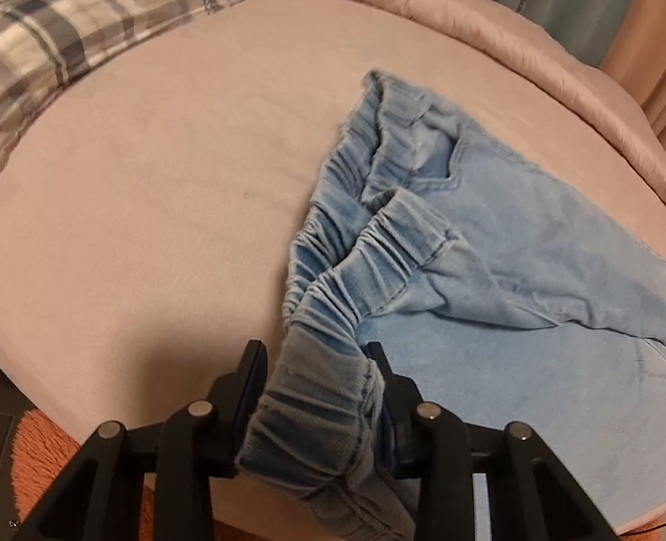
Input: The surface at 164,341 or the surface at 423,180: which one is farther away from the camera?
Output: the surface at 423,180
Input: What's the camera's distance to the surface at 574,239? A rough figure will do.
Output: ~201 millimetres
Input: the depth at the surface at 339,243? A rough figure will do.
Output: ~125 millimetres
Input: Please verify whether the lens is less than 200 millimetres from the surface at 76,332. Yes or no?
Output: yes
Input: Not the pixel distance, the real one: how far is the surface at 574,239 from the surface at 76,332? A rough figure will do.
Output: ~338 millimetres
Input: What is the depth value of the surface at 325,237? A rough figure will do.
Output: ~122 millimetres
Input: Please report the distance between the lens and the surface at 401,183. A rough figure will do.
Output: ~170 millimetres
